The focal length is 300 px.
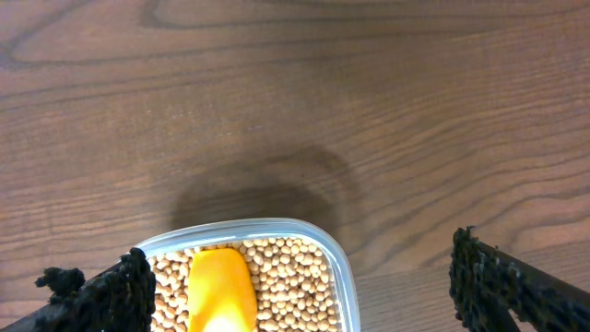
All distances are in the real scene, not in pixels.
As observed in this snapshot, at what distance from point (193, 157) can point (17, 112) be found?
161 mm

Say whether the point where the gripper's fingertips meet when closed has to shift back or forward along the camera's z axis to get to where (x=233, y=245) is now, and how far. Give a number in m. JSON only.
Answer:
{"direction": "forward", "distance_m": 0.112}

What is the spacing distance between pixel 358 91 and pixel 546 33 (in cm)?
17.0

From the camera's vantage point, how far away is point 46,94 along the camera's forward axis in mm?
261

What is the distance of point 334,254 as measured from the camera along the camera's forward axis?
0.186m

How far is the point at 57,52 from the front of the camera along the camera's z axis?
0.261 m

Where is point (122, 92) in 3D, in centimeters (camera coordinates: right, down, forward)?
(-14.9, -6.3, 26.0)

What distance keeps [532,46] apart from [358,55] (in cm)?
15.1

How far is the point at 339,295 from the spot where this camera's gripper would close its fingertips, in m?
0.109

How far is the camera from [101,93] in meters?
0.260

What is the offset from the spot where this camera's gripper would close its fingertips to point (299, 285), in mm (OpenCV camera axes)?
(5, 51, 118)

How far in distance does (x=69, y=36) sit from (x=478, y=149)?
37.0cm

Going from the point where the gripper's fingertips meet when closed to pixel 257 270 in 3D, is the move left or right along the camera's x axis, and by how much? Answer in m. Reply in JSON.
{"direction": "left", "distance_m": 0.024}

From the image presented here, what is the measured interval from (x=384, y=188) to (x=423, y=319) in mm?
117

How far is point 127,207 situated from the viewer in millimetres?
259

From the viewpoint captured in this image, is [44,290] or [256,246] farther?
[44,290]

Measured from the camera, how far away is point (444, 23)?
257mm

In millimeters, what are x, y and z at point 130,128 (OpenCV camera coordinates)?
(-141, -31, 260)

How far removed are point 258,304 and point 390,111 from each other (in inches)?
7.34

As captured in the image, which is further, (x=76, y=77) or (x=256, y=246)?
(x=76, y=77)

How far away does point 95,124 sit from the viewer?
260 millimetres

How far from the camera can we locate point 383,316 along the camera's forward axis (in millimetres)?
254

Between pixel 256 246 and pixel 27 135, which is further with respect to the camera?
pixel 27 135

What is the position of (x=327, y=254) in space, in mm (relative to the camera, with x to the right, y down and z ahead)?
(22, 56, 187)

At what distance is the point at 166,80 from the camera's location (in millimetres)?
260
